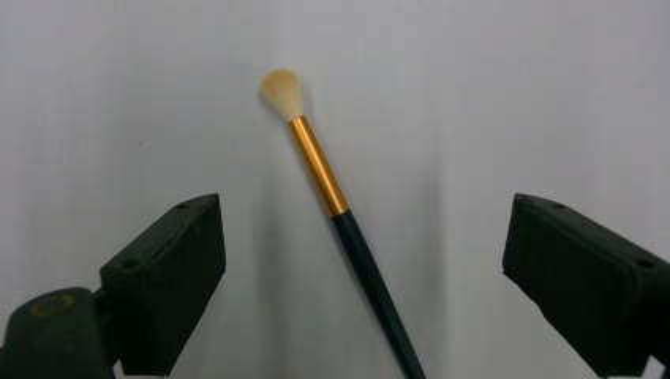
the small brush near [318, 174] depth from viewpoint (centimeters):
12
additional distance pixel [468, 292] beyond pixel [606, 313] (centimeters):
7
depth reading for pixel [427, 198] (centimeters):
13
